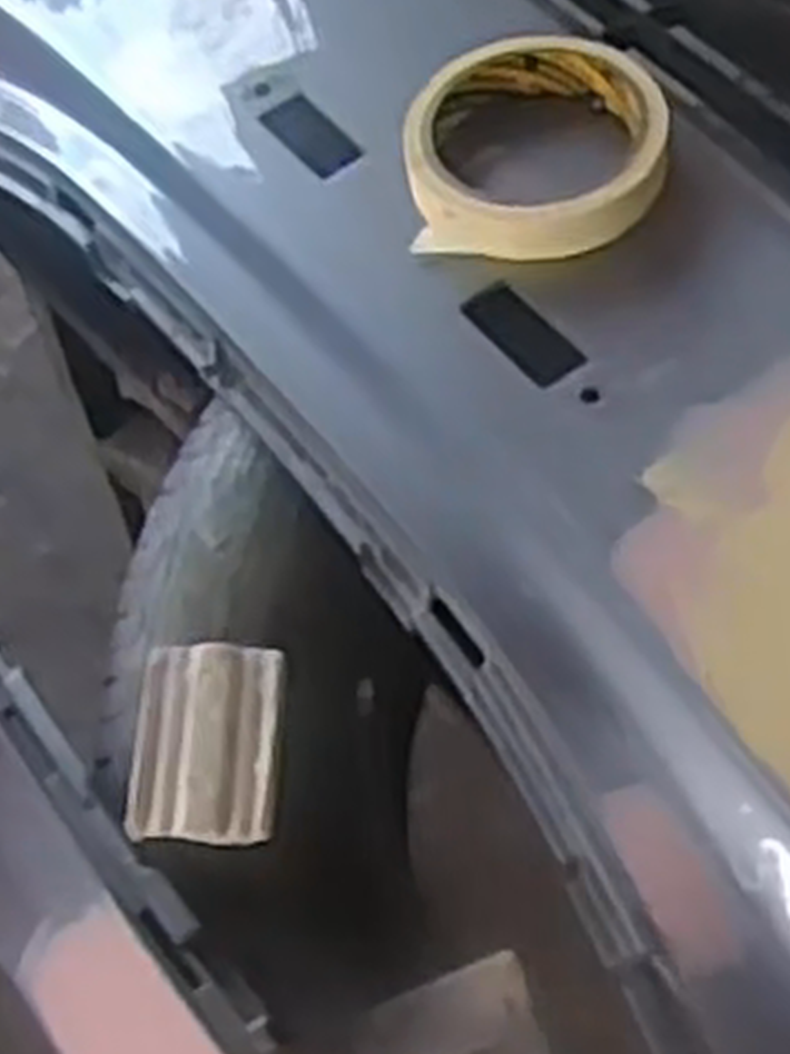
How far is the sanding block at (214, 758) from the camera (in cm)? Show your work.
Endpoints: (204, 642), (204, 846)
Physical span ≈ 6.9 cm
Span in the image = 846 - 642 = 204 px
Focal length ≈ 1680 px
Depth = focal length × physical span / span in the image = 1680 × 6.9 / 204 = 56.8 cm
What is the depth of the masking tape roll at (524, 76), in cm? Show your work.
Endpoints: (401, 150), (670, 150)
Physical span ≈ 9.9 cm
Span in the image = 670 - 401 = 269 px
Depth = focal length × physical span / span in the image = 1680 × 9.9 / 269 = 61.8 cm
